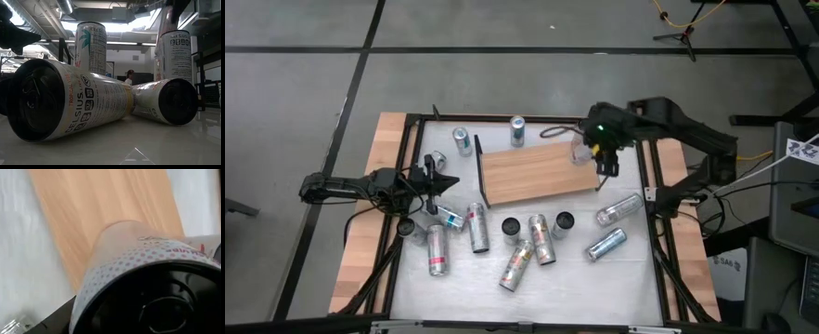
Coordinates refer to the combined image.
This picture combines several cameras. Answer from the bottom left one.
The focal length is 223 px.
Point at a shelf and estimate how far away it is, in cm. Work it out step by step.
Location: (107, 209)
Endpoints: (46, 219), (166, 174)
Apparent span = √((166 − 46)² + (219 − 174)²) = 128 px
Actual span ≈ 19.3 cm
Distance = focal length × actual span ÷ apparent span = 223 × 19.3 ÷ 128 = 33.6 cm
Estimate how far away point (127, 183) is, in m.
0.33
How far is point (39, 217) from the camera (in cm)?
35.2
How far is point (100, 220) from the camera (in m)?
0.33
